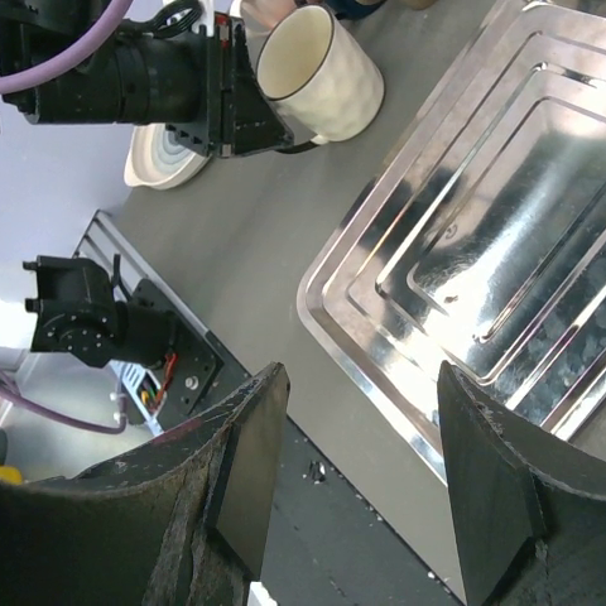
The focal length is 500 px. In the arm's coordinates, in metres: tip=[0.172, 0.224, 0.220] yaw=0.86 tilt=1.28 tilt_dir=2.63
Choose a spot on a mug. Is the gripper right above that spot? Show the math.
Mug: pixel (320, 78)
Where the gripper would land: (544, 430)
Error right in the picture ≈ -0.127 m
Error up in the picture ≈ 0.279 m
Picture right, in the arm's axes = (cos(yaw), sin(yaw)) = (cos(0.86), sin(0.86)) = (0.652, 0.758)
Picture up, in the arm's axes = (-sin(yaw), cos(yaw)) = (-0.758, 0.652)
Move = error right * picture right + error up * picture up = -0.127 * (0.652, 0.758) + 0.279 * (-0.758, 0.652) = (-0.294, 0.086) m
Target = tip + move = (0.172, 0.224) + (-0.294, 0.086) = (-0.122, 0.310) m
Distance to move = sqrt((-0.294)^2 + 0.086^2) = 0.306 m
Lined up (within 0.02 m)? 0.306 >= 0.02, so no
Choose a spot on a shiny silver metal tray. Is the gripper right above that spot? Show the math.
Shiny silver metal tray: pixel (586, 163)
Where the gripper would land: (544, 430)
Error right in the picture ≈ 0.050 m
Error up in the picture ≈ 0.175 m
Picture right, in the arm's axes = (cos(yaw), sin(yaw)) = (cos(0.86), sin(0.86)) = (0.652, 0.758)
Picture up, in the arm's axes = (-sin(yaw), cos(yaw)) = (-0.758, 0.652)
Move = error right * picture right + error up * picture up = 0.050 * (0.652, 0.758) + 0.175 * (-0.758, 0.652) = (-0.100, 0.152) m
Target = tip + move = (0.172, 0.224) + (-0.100, 0.152) = (0.072, 0.376) m
Distance to move = sqrt((-0.100)^2 + 0.152^2) = 0.182 m
Lined up (within 0.02 m)? 0.182 >= 0.02, so no
